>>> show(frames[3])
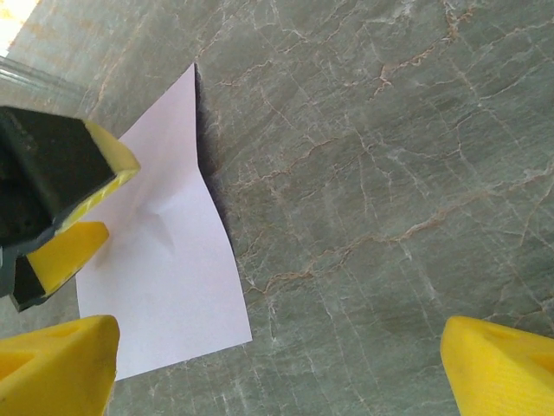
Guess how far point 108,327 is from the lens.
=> 8.9 cm
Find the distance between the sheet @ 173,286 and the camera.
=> 22.0 cm
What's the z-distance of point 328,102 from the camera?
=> 16.5 cm
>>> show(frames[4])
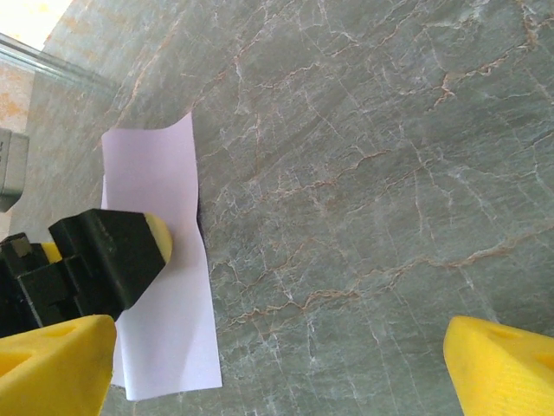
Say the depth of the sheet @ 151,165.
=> 28.2 cm
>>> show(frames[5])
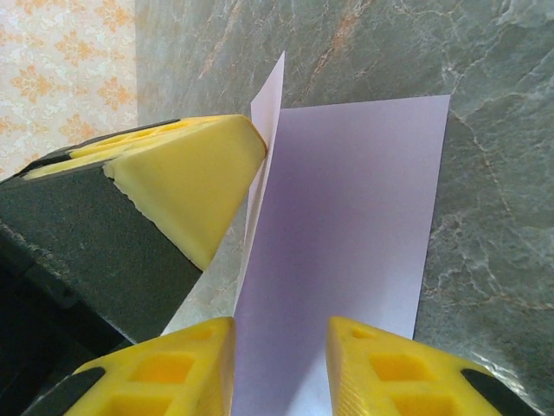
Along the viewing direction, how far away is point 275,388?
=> 16.9 cm
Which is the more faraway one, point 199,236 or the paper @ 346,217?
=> The paper @ 346,217
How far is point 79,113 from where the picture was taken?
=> 58.7 cm
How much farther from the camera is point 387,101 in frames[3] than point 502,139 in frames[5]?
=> 6.2 cm
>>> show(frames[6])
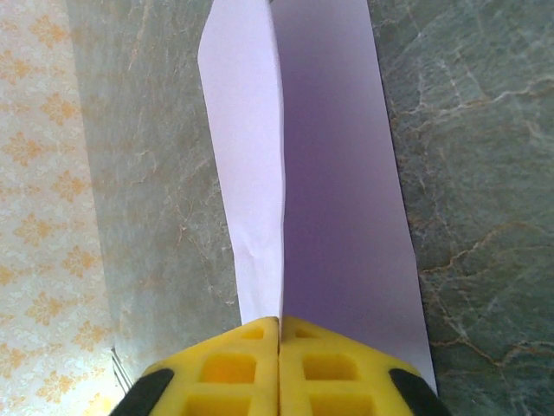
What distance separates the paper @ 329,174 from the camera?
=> 11.1 cm
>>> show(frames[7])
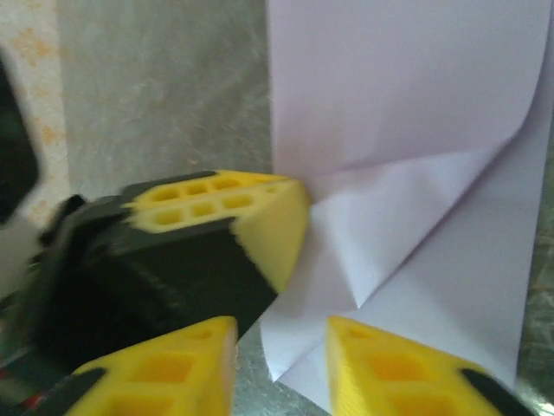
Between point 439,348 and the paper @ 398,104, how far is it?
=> 7.6 cm
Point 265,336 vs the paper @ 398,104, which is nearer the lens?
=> The paper @ 398,104
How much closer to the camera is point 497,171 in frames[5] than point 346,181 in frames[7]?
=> 3.8 cm
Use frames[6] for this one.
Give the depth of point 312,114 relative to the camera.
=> 11.4 cm
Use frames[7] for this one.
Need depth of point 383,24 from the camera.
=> 10.8 cm
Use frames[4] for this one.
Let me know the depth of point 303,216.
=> 17.4 cm
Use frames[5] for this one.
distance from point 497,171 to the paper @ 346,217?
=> 5.8 cm
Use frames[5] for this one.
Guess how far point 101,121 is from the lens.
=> 60.2 cm
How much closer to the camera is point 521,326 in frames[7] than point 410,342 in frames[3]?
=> 4.1 cm
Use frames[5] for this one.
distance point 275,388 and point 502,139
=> 14.9 cm
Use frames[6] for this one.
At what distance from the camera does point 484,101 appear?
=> 7.4 cm
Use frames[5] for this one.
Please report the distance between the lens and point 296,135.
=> 16.2 cm
